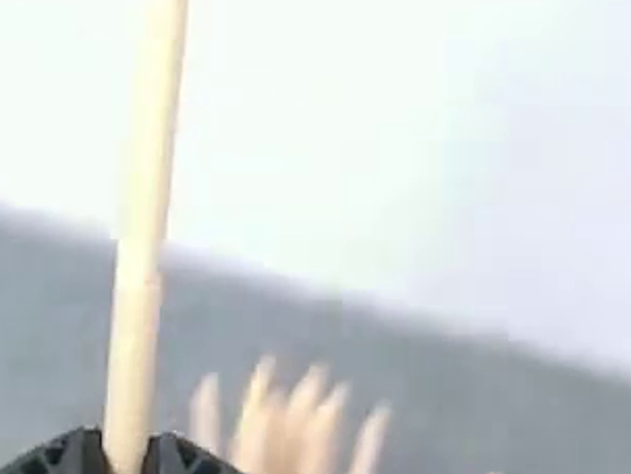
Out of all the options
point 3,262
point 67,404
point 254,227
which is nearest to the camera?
point 67,404

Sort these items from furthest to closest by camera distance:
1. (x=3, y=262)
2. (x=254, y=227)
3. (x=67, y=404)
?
(x=254, y=227)
(x=3, y=262)
(x=67, y=404)

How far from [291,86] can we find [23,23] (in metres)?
0.133

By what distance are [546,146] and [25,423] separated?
10.57 inches

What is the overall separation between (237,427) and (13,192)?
0.184 m

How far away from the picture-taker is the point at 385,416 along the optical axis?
44.8 centimetres

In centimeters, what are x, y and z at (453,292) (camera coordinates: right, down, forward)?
(7.2, 2.9, 50.9)

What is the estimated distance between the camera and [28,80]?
46.9 centimetres

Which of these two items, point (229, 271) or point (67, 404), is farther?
point (229, 271)

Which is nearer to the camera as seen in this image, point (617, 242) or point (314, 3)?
point (314, 3)

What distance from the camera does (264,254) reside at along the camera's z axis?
0.501 meters

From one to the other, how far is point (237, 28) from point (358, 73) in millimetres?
59

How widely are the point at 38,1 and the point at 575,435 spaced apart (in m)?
0.329

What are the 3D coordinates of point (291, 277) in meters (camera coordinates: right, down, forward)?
(-0.012, 0.021, 0.494)

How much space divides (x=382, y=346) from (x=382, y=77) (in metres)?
0.133

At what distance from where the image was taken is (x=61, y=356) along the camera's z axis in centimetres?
43.2

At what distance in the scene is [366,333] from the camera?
0.480 m

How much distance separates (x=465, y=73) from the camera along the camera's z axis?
42.9 centimetres

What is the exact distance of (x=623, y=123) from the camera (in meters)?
0.435

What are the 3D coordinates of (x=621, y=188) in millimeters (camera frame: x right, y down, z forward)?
(140, -22, 458)

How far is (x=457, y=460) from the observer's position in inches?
17.34

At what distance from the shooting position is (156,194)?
4.36 inches

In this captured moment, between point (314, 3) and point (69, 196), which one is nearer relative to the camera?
point (314, 3)
